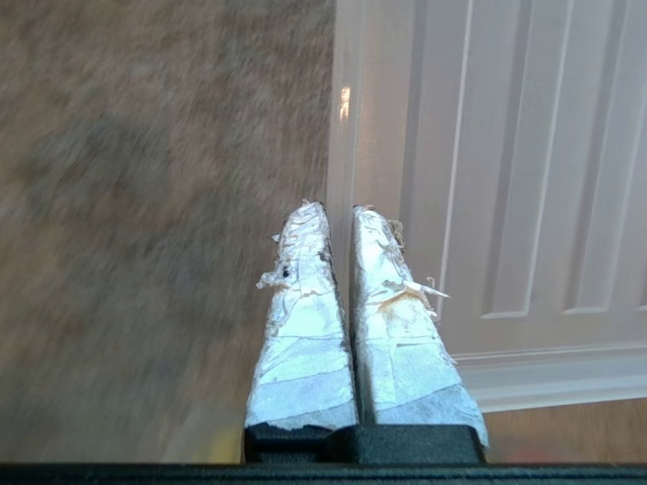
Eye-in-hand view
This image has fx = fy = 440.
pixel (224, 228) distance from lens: 9.5 in
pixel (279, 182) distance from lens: 9.5 in
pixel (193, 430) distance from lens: 10.4 in
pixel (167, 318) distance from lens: 9.8 in
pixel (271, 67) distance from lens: 9.0 in
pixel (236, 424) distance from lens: 10.5 in
